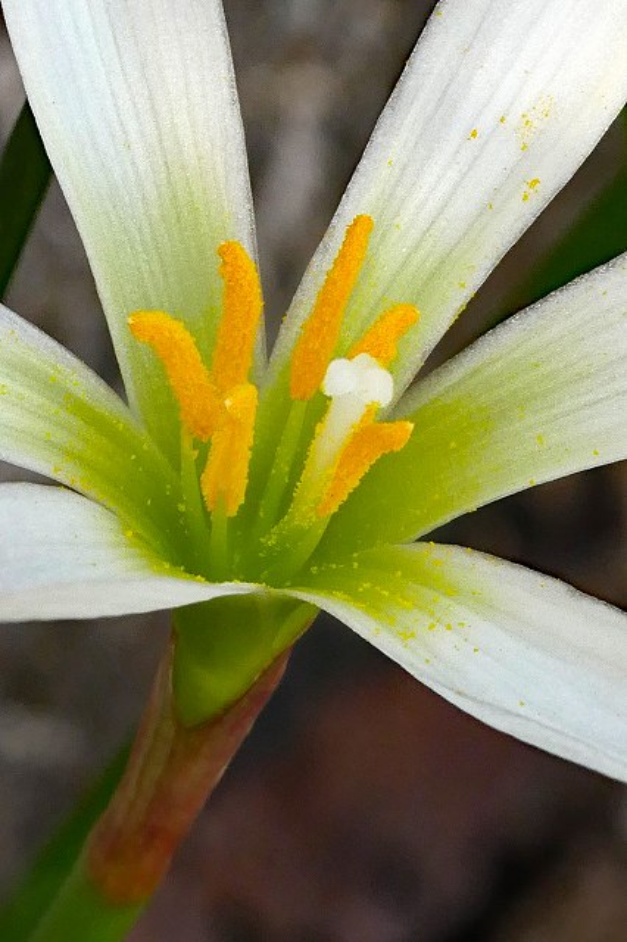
Prompt: Need to know how long the yellow stamen at pixel (328, 312) is before moving on.
Response: About 1.1 cm

Prompt: Give the 3D distance separating the yellow stamen at pixel (328, 312) and the white pistil at pixel (340, 420).
Response: About 0.7 cm

